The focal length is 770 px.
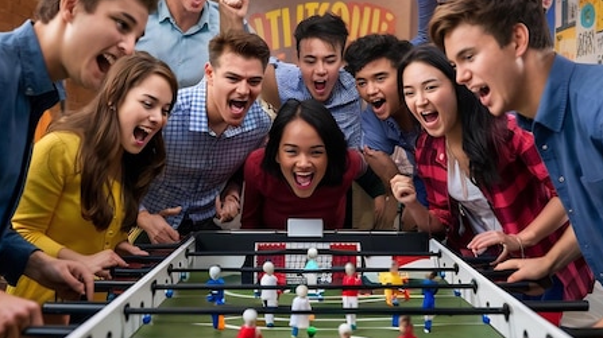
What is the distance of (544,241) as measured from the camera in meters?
2.72

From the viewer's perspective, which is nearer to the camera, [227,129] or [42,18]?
[42,18]

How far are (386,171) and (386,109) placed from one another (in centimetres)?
33

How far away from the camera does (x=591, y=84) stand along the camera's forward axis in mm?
1699

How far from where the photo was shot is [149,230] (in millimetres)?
2945

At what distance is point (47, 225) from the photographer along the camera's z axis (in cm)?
248

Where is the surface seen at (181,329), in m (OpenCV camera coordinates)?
(-0.30, 0.40, 1.90)

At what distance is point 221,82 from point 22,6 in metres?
3.94

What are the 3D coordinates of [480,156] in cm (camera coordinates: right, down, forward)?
(60, -4, 258)

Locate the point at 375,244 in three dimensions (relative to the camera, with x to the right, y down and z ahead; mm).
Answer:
(276, 281, 2858)

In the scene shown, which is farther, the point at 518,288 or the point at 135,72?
the point at 135,72

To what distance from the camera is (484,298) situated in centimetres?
198

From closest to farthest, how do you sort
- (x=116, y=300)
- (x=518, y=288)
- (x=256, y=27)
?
(x=116, y=300)
(x=518, y=288)
(x=256, y=27)

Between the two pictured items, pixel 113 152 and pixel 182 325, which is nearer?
pixel 182 325

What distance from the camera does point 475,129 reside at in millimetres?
2630

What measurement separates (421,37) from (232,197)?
144cm

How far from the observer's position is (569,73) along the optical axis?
182cm

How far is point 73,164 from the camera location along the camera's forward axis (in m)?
2.44

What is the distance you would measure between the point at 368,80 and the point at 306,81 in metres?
0.46

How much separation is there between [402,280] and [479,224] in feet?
2.38

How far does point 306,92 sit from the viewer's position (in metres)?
3.82

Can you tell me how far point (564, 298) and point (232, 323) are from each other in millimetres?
1361

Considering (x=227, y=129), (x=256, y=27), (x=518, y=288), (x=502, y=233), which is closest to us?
(x=518, y=288)
